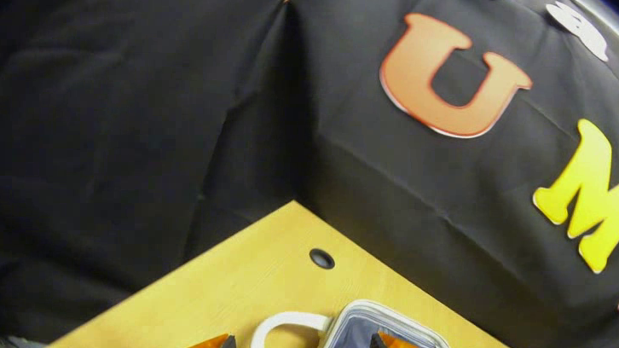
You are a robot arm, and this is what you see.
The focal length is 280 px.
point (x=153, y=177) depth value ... 511 millimetres.
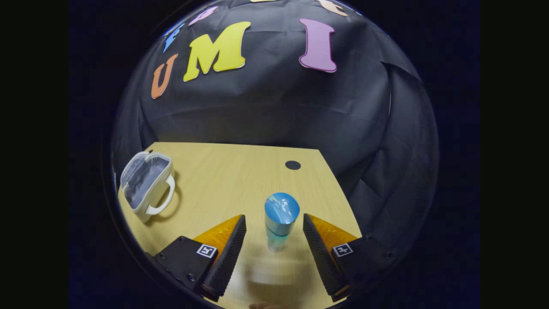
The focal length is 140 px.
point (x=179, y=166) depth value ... 433 millimetres.
